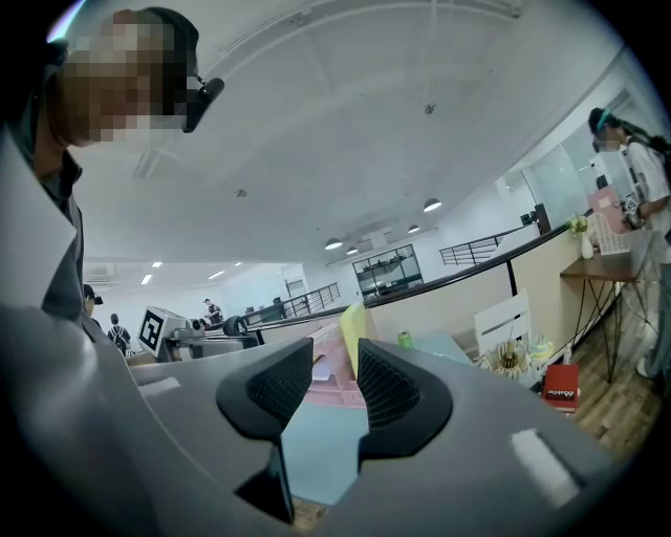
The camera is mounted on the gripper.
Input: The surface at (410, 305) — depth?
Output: 0.84 m
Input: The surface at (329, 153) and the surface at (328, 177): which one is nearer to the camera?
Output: The surface at (329, 153)
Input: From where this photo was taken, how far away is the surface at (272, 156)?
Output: 2.34 m
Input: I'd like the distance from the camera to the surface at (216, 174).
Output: 2.15 m
